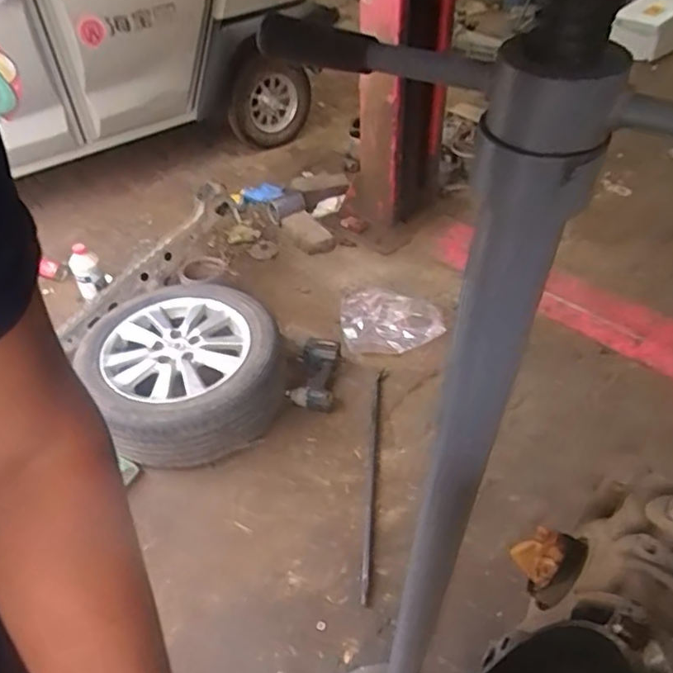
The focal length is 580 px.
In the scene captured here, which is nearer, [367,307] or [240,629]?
[240,629]

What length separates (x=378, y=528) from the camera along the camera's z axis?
1423mm

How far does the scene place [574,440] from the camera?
5.342 ft

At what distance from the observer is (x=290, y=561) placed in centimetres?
137.4

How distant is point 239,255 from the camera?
2.32 metres

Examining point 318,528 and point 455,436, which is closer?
point 318,528

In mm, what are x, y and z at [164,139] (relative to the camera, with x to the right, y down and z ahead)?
(-742, -842, 2556)

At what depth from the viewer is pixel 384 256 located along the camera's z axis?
2.24 metres

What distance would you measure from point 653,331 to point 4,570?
6.222ft

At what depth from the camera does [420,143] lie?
6.409 ft

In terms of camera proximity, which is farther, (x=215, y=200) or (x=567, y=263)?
(x=567, y=263)

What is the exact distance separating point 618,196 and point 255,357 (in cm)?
169.5

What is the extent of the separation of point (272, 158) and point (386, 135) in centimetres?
78.8

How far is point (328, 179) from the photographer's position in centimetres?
253.6

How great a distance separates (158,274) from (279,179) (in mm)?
932

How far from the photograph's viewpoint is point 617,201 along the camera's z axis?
7.958ft

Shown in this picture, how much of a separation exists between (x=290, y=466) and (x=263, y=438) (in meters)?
0.13

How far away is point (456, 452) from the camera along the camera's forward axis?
1.54 meters

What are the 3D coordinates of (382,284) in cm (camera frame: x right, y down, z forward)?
(16.6, -18.6, 215.3)

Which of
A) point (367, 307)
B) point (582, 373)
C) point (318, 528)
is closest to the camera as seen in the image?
point (318, 528)

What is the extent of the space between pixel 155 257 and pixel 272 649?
1301mm

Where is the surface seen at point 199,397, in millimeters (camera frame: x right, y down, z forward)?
(-359, 160, 1505)

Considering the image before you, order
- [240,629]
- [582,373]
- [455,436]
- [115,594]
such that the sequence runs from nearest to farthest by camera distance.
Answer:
[115,594], [240,629], [455,436], [582,373]
